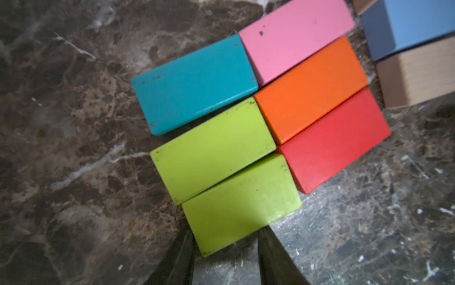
**Question:** Hey, how wide's the orange brick located at x=329, y=77?
1. 29 millimeters 2. 57 millimeters
**Answer:** 1.

